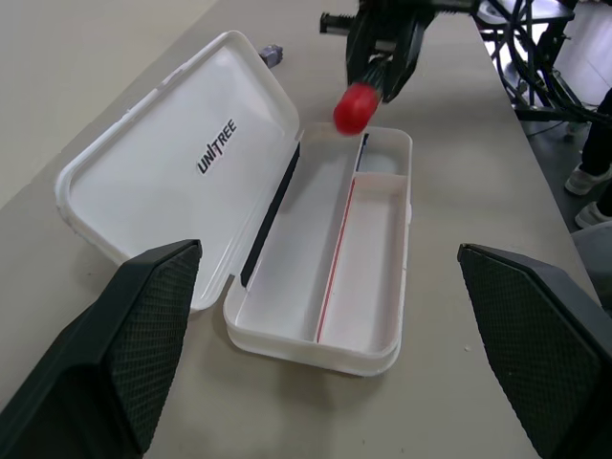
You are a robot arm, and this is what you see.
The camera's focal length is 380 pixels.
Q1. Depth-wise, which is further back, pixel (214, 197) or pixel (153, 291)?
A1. Pixel (214, 197), it's more distant.

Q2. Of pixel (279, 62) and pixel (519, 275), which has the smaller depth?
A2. Pixel (519, 275), it seems.

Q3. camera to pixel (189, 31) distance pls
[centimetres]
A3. That's 53.4 cm.

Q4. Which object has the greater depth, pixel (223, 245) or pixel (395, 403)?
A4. Pixel (223, 245) is deeper.

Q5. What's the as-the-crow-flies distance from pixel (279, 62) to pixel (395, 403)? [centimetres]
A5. ~39.3 cm

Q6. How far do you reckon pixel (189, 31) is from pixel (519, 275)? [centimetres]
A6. Around 58.8 cm.

